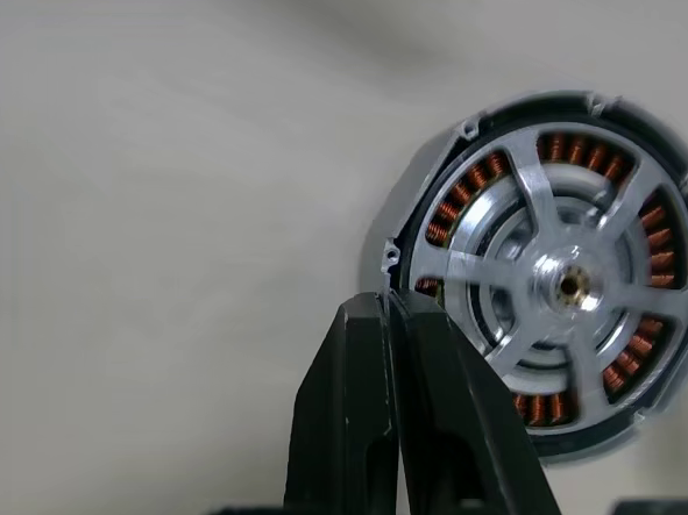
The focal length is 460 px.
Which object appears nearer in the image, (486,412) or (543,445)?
(486,412)

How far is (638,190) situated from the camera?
0.115 meters

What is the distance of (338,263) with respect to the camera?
131mm

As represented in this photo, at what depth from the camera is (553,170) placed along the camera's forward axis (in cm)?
11.5

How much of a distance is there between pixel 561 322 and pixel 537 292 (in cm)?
1.0

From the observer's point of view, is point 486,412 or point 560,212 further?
point 560,212

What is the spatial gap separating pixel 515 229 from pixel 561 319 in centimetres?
2.5

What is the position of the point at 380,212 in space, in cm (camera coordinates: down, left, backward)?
(-1.4, -1.1, -13.8)

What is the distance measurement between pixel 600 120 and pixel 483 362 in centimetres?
7.8

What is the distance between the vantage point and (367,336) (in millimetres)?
74

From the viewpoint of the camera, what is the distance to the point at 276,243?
0.413 ft

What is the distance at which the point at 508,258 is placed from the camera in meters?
0.114

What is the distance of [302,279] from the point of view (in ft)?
0.417

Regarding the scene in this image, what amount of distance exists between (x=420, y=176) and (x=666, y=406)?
90 millimetres

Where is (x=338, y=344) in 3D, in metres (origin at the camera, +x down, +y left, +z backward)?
(0.014, 0.001, -0.074)

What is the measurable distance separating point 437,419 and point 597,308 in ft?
0.246

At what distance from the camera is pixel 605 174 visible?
11.6cm

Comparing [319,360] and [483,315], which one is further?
[483,315]

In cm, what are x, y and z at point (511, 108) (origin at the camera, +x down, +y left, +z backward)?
(-3.7, -4.2, -11.4)

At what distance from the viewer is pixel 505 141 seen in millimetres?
111

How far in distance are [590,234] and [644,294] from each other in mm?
21
